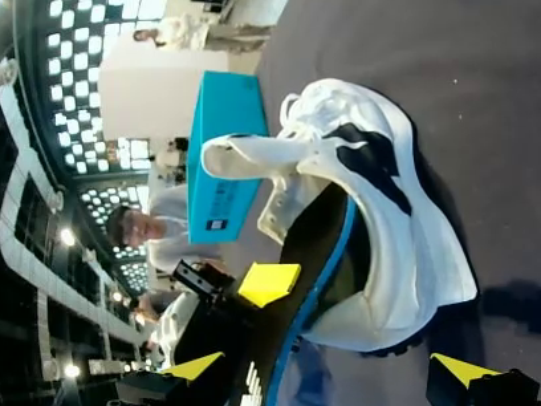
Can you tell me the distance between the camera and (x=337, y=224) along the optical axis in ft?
0.518

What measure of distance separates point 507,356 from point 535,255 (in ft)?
0.248

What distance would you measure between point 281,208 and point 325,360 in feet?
0.848

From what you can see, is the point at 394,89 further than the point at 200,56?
No

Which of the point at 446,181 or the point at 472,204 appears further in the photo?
the point at 446,181

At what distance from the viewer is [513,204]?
0.131m

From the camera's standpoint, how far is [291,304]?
144 millimetres

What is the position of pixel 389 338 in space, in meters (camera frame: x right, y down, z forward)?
(0.070, 0.081, 0.142)

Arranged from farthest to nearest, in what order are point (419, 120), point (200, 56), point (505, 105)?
point (200, 56) > point (419, 120) > point (505, 105)

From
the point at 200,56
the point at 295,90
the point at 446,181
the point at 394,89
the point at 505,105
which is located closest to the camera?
the point at 505,105

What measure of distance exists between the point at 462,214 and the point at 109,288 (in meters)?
8.137

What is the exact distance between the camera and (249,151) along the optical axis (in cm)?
18.3

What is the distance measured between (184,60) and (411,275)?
575.5 cm

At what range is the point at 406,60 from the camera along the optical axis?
226mm

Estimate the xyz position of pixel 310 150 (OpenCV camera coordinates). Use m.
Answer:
(0.028, -0.038, 0.197)

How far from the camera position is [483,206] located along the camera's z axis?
15.5 cm

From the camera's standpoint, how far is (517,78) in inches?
4.84

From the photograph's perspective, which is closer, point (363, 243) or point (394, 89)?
point (363, 243)

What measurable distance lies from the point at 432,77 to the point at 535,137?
0.108 metres

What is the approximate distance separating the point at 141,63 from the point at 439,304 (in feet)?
19.003

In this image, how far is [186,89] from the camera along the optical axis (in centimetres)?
529.7

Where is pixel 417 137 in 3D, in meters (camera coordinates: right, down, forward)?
(0.124, -0.063, 0.217)

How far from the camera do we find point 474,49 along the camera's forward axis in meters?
0.155
